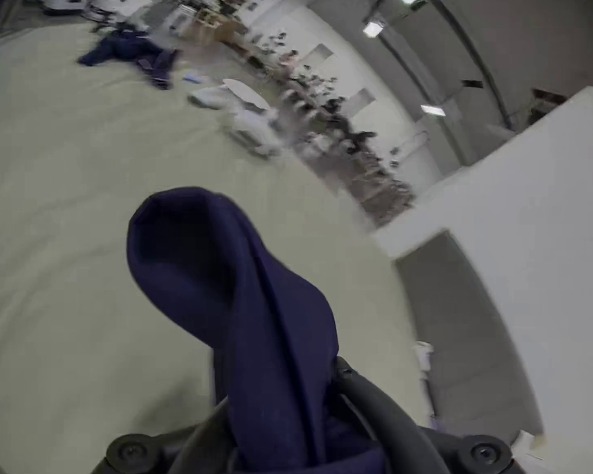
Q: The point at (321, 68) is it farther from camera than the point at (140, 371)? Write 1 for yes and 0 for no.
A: 1
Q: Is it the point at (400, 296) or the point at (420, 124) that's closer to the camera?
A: The point at (400, 296)
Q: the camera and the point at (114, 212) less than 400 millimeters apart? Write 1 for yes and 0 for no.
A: 1
